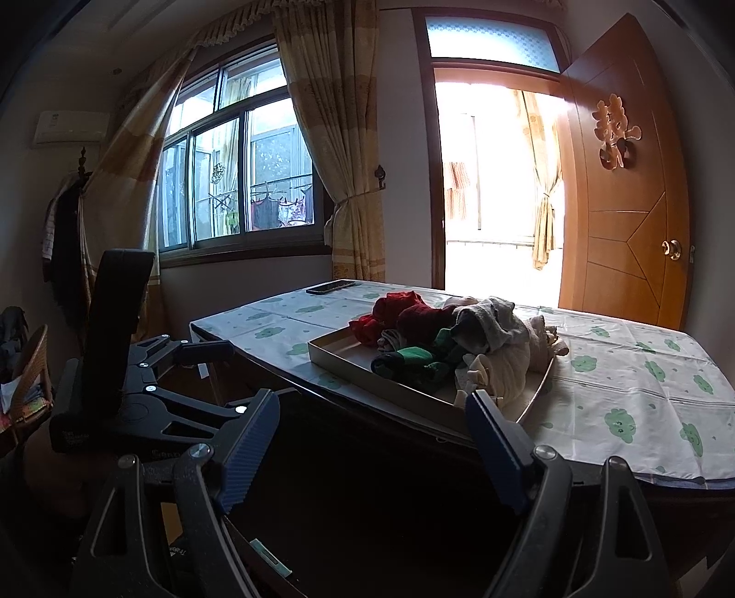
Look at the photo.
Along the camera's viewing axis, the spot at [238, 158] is 1.60 m out.
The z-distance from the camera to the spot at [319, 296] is 0.76 m.
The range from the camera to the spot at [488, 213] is 2.65 m.
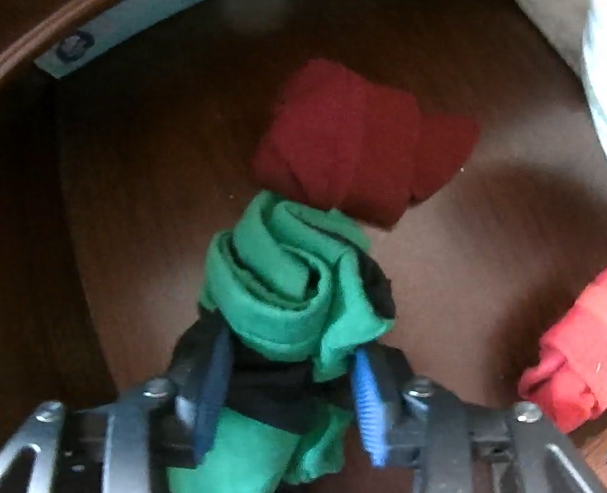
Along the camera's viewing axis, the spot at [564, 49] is 0.15 m out.
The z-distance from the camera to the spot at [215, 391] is 0.08 m.
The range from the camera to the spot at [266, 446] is 0.10 m.
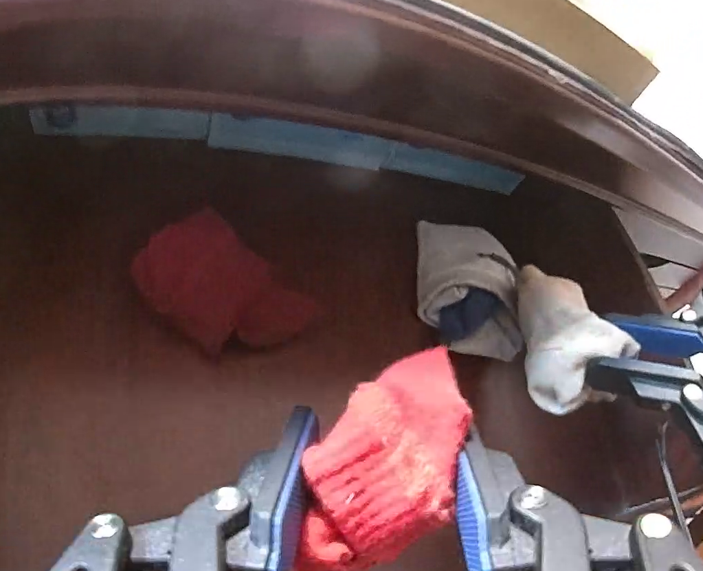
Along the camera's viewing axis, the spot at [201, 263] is 0.19 m out.
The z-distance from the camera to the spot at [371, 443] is 0.10 m.
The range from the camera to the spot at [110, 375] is 0.17 m.
